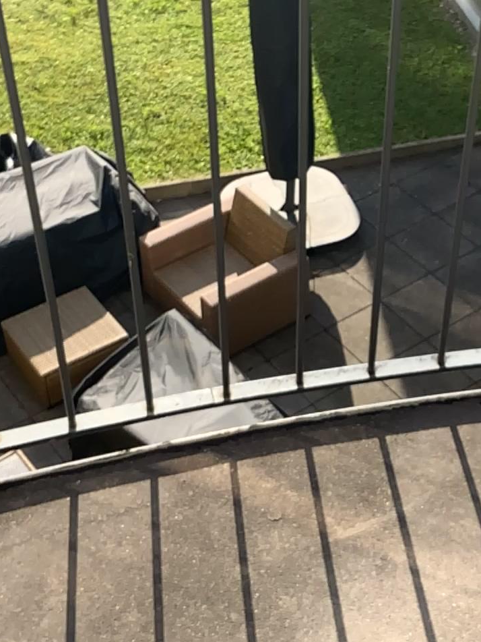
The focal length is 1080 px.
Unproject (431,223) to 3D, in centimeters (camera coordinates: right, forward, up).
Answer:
(30, 169, 15)

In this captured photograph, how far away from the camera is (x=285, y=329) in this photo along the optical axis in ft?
5.88

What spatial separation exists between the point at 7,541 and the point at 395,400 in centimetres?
67

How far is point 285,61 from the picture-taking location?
1.43m

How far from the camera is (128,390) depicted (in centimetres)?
182

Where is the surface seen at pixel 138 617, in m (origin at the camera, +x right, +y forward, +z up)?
(-0.14, 1.59, -0.42)

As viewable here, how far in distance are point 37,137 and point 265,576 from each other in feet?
2.39

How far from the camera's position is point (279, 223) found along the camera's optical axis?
162cm

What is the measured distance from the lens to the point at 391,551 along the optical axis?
1657mm

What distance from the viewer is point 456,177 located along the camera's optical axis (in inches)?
65.4

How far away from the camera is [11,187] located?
149cm

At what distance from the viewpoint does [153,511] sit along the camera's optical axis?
5.65 feet

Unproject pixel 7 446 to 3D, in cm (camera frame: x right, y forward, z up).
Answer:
(-37, 179, -20)

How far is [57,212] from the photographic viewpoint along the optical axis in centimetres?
152
